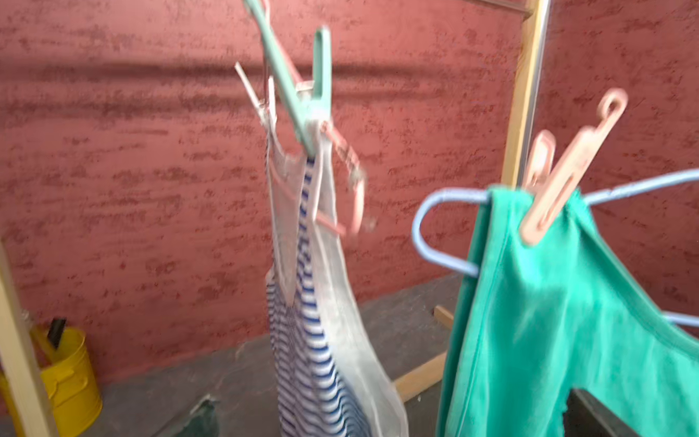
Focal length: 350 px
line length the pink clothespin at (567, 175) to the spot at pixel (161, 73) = 57.2 cm
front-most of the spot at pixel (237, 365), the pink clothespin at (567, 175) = The pink clothespin at (567, 175)
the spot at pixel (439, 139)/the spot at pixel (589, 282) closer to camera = The spot at pixel (589, 282)
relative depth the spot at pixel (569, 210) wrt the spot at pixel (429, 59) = -56.2 cm
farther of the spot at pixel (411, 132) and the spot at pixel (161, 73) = The spot at pixel (411, 132)
